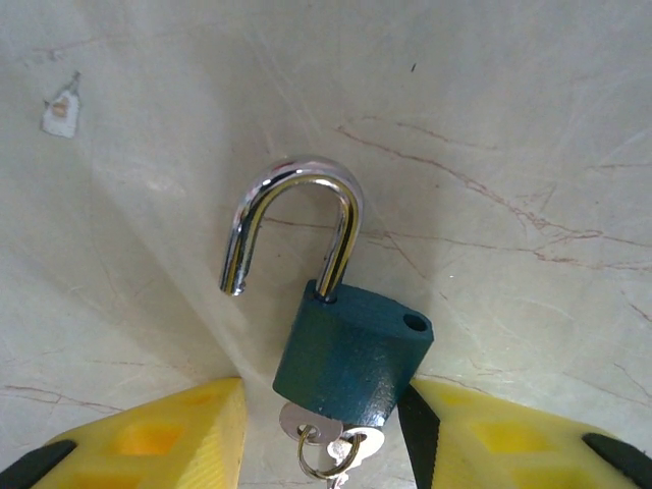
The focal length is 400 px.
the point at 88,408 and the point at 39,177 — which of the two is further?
the point at 88,408

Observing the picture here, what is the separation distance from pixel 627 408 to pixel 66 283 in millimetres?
125

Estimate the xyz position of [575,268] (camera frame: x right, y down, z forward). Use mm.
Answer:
(47, 4, 73)

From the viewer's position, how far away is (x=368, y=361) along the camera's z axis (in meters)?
0.072

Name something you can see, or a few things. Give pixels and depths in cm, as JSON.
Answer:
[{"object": "key", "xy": [311, 423], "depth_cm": 9.0}, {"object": "teal padlock", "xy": [351, 357], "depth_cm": 7.2}]

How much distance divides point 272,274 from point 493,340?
0.047 meters

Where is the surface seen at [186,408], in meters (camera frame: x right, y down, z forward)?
(-0.025, 0.030, 0.074)

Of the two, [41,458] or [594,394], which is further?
[594,394]

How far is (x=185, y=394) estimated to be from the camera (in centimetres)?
7.9

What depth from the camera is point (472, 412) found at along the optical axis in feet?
0.234

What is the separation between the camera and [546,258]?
0.072m

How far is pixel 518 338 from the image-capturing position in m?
0.082

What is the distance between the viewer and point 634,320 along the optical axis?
79 mm

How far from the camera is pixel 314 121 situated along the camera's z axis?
2.44 inches

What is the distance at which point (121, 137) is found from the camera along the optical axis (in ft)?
0.211

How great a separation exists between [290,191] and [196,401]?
0.147 ft

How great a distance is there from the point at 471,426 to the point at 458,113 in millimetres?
52
